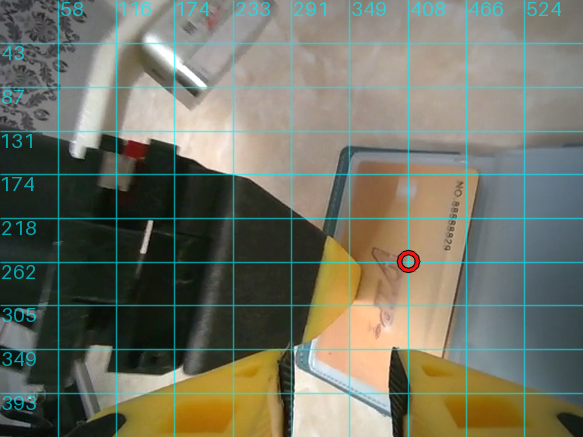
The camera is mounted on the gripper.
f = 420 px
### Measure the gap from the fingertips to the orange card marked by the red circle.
7 cm

